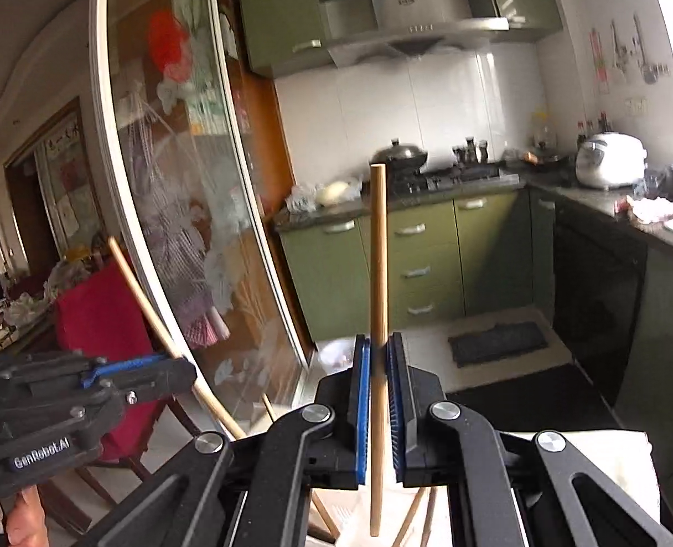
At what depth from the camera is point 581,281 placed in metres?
1.068

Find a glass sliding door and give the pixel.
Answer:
(177, 177)

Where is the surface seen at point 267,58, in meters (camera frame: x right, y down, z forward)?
(-0.391, -1.110, 1.501)

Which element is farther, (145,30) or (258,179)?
(258,179)

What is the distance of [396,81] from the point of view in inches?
71.50

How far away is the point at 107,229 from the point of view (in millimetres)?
2489

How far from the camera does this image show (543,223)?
1.332 metres

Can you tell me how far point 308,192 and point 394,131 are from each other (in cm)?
66.4

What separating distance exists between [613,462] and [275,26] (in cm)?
203.1

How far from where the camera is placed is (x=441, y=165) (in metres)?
1.965

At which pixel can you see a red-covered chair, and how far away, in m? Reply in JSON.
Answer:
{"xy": [99, 320], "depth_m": 0.851}

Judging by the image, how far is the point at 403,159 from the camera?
162.5 cm

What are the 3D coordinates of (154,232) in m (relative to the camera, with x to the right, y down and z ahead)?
(-0.491, -0.106, 0.821)

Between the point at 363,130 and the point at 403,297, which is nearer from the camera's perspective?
the point at 403,297

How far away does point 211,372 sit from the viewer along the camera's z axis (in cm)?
96.8

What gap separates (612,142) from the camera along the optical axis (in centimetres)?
94.3

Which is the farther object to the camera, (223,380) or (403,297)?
(403,297)

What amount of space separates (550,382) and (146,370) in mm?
1533

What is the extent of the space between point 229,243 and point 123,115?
0.651 m
